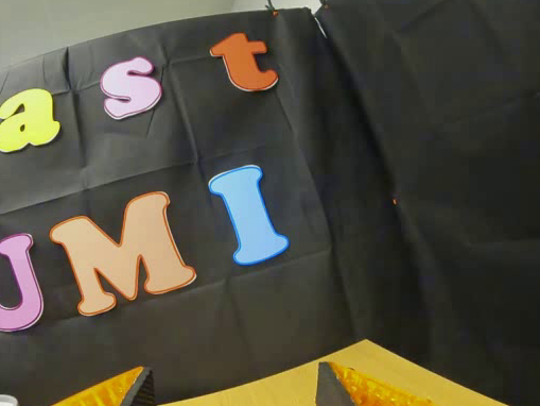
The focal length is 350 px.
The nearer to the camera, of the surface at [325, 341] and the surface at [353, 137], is the surface at [325, 341].
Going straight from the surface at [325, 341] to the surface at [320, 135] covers 73.2 cm.
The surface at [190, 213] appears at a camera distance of 96.8 cm.
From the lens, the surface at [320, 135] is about 110.7 cm away.
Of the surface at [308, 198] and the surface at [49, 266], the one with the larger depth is the surface at [308, 198].
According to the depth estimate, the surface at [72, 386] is 73.5 cm from the camera.
